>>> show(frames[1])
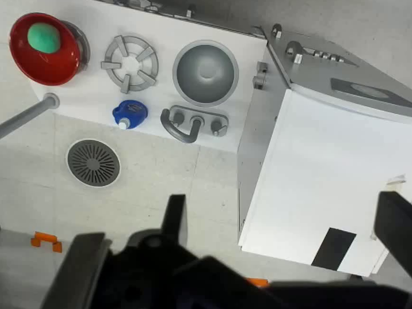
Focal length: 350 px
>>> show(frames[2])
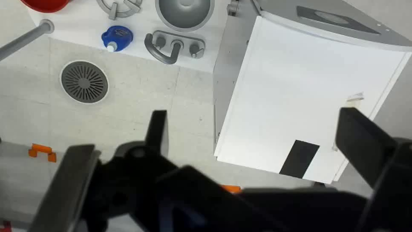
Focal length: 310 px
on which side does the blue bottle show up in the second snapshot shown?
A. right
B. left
B. left
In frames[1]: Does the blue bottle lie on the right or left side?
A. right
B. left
B. left
